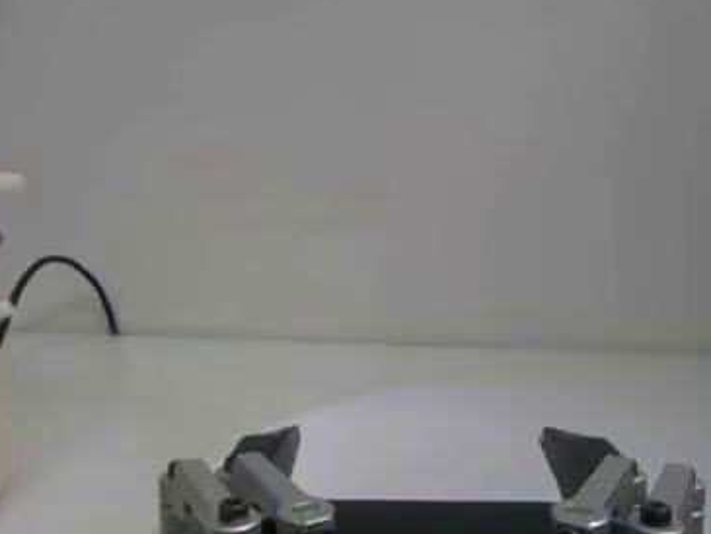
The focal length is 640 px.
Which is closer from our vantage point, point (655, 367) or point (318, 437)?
point (318, 437)

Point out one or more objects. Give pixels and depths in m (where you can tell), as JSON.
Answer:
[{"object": "power cord", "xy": [61, 260]}, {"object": "white plate", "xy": [406, 425], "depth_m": 0.408}]

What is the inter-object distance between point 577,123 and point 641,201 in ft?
0.302

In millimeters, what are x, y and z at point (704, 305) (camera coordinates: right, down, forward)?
(327, 35, 576)

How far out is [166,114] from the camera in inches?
24.25

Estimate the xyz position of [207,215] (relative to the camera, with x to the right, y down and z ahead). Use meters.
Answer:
(-0.143, -0.050, 0.632)

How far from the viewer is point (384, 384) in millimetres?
532

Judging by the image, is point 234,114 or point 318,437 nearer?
point 318,437

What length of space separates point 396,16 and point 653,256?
0.317 m

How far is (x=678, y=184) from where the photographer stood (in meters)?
0.555

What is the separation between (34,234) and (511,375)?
494 millimetres

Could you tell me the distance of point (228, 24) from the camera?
587mm

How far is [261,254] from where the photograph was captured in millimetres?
632

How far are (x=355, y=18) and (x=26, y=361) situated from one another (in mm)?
435

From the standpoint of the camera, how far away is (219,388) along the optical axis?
1.762ft

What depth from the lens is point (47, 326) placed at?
0.690 m

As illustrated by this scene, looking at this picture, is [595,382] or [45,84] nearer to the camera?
[595,382]

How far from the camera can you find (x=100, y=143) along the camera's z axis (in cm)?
63.4
